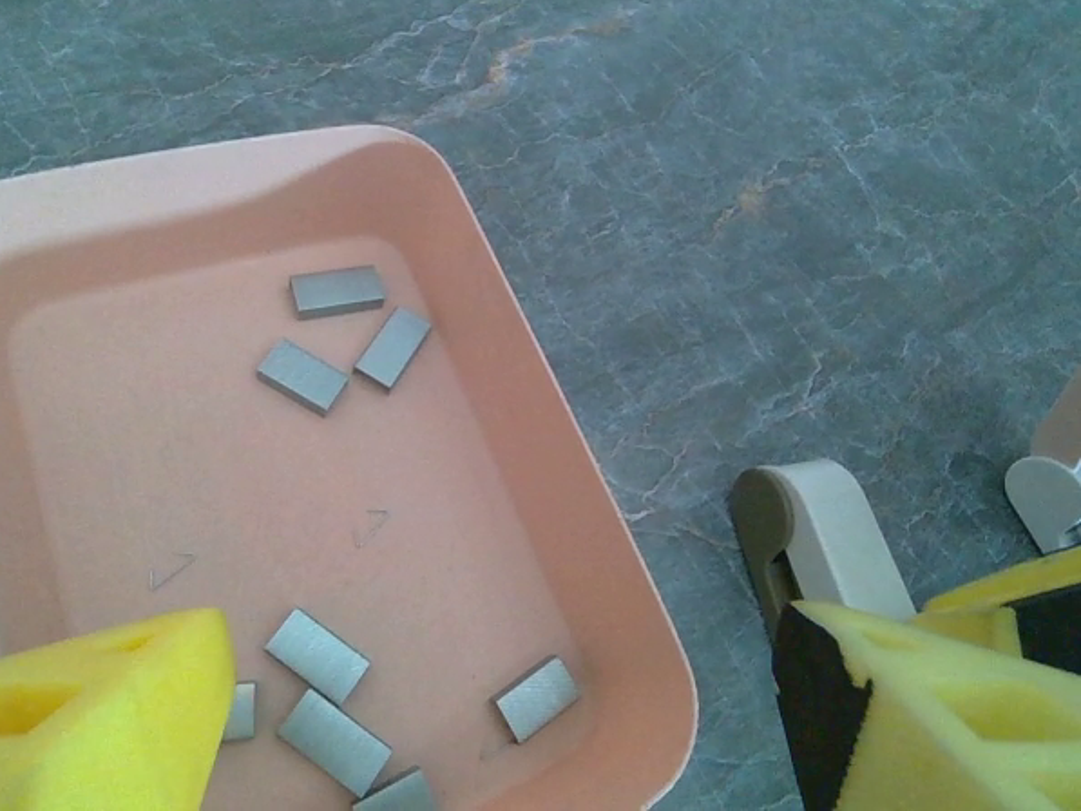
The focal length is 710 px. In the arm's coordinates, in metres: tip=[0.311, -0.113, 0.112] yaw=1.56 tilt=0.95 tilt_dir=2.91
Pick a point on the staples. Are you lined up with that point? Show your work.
Staples: pixel (337, 290)
Where the gripper would land if it went straight down: (393, 684)
Offset right in the image: about -0.024 m
Offset up in the image: about 0.109 m
Image right, in the arm's axes = (cos(yaw), sin(yaw)) = (cos(1.56), sin(1.56)) = (0.011, 1.000)
Image up, in the arm's axes = (-sin(yaw), cos(yaw)) = (-1.000, 0.011)
Move = offset right * image right + offset up * image up = -0.024 * (0.011, 1.000) + 0.109 * (-1.000, 0.011) = (-0.109, -0.023) m
Target = tip + move = (0.311, -0.113) + (-0.109, -0.023) = (0.202, -0.136) m
Length of the move = sqrt((-0.109)^2 + (-0.023)^2) = 0.111 m
Lined up (within 0.02 m)? 0.111 >= 0.02, so no
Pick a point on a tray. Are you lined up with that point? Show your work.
Tray: pixel (547, 449)
Where the gripper would land if it went straight down: (393, 684)
Offset right in the image: about 0.033 m
Offset up in the image: about 0.055 m
Image right, in the arm's axes = (cos(yaw), sin(yaw)) = (cos(1.56), sin(1.56)) = (0.011, 1.000)
Image up, in the arm's axes = (-sin(yaw), cos(yaw)) = (-1.000, 0.011)
Move = offset right * image right + offset up * image up = 0.033 * (0.011, 1.000) + 0.055 * (-1.000, 0.011) = (-0.055, 0.034) m
Target = tip + move = (0.311, -0.113) + (-0.055, 0.034) = (0.256, -0.079) m
Length of the move = sqrt((-0.055)^2 + 0.034^2) = 0.065 m
Lined up (within 0.02 m)? 0.065 >= 0.02, so no
